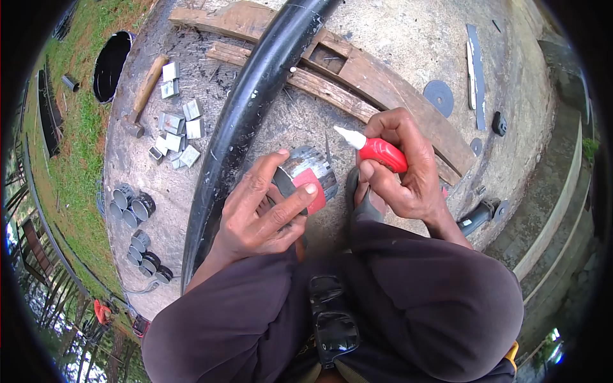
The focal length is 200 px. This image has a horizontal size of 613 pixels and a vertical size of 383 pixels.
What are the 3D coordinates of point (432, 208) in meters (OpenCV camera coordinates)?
(0.135, 0.015, 0.178)

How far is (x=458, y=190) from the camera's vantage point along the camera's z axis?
18.02 inches

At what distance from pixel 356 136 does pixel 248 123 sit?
165 mm

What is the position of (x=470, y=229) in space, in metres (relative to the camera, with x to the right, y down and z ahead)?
(0.528, 0.115, 0.458)

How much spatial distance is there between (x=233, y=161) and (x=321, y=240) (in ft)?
1.066

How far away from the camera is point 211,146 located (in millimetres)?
279

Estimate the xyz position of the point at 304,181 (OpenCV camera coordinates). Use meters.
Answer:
(-0.002, -0.013, 0.199)

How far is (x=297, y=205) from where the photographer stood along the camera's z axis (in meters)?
0.184

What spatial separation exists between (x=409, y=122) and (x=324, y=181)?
107mm

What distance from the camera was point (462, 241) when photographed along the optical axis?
0.730ft

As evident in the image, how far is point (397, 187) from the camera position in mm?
163

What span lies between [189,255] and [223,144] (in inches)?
11.51

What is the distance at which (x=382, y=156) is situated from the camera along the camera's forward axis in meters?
0.165

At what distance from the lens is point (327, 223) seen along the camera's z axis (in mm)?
495

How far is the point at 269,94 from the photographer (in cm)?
25.2

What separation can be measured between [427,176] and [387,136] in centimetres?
5.6

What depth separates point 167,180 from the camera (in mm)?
413

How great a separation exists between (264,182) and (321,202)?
65 mm
